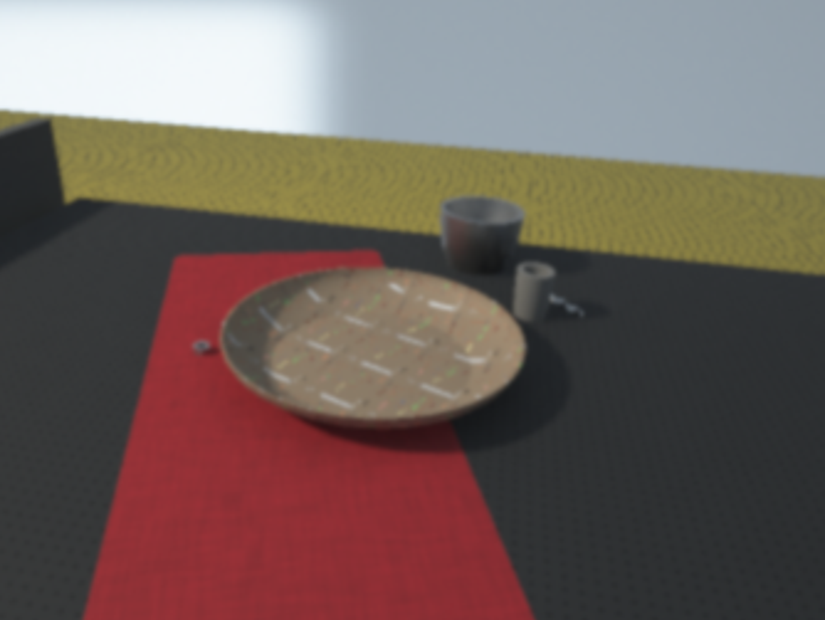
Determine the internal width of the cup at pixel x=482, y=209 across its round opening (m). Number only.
0.083

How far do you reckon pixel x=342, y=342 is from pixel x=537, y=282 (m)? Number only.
0.193

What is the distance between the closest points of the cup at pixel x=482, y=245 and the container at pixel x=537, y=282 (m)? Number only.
0.065

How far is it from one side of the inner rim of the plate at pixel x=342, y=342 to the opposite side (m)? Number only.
0.248

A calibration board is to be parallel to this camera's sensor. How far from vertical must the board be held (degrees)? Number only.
27

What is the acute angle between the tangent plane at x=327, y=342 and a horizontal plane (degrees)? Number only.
0

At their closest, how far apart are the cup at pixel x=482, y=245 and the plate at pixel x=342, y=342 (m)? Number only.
0.083

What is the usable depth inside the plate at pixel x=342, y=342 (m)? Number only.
0.030

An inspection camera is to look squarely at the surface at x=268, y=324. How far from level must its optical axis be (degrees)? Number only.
62

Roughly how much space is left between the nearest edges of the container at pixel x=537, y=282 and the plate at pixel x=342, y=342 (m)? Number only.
0.043

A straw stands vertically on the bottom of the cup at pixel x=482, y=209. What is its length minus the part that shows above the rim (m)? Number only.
0.060

